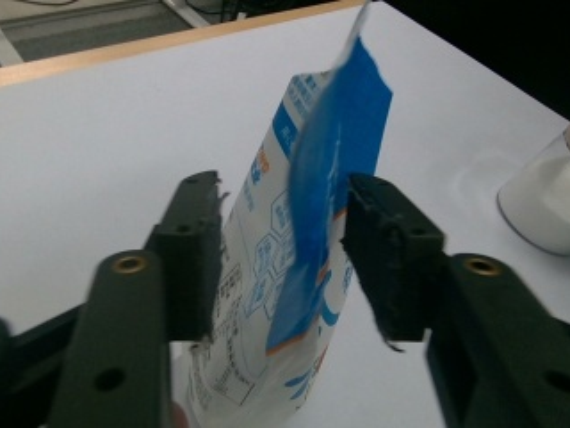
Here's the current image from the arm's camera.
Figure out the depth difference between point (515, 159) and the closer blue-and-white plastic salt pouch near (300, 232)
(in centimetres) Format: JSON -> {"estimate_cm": 31.7}
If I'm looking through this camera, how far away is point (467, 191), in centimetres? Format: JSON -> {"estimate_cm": 36.1}
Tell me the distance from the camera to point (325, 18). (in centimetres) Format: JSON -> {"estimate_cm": 50.2}
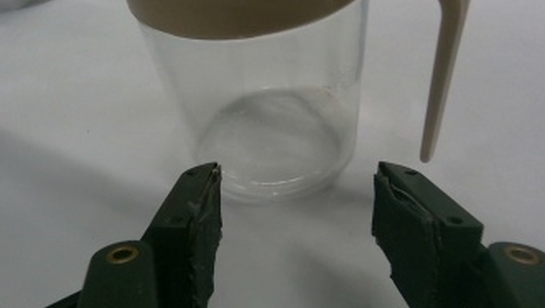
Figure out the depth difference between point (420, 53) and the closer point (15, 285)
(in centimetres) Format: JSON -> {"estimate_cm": 7.6}
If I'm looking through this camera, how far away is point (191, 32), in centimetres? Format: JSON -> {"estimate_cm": 9.9}
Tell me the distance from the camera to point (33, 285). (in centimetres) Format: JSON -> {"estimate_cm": 13.6}
